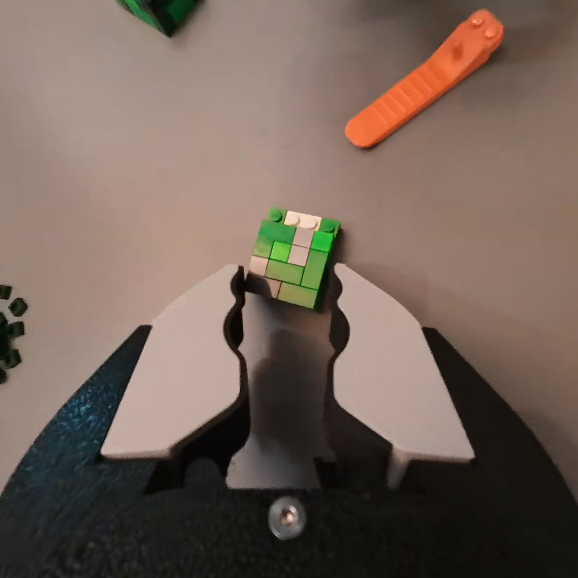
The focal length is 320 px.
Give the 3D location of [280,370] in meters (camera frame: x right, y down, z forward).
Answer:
(-0.004, 0.037, 0.148)

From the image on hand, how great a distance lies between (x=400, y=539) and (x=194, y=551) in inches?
1.17

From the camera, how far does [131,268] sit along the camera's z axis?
171 mm

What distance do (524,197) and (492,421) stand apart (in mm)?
108

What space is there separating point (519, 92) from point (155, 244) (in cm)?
18.2

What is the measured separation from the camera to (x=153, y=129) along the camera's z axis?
18.0 cm

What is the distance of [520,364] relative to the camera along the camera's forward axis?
12.8 centimetres

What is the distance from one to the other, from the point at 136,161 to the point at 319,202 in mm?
106

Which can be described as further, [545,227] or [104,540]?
[545,227]

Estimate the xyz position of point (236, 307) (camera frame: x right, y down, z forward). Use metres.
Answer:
(-0.017, 0.006, 0.101)

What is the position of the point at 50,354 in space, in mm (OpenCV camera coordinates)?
(-130, 36, 175)

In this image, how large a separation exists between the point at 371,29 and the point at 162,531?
206mm

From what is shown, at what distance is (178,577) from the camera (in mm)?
43

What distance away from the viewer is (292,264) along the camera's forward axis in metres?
0.14

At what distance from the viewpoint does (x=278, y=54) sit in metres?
0.17

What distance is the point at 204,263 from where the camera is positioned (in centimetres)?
16.3

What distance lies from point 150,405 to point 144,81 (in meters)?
0.19

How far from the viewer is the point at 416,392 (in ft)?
0.24

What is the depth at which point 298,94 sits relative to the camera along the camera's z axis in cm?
16.4
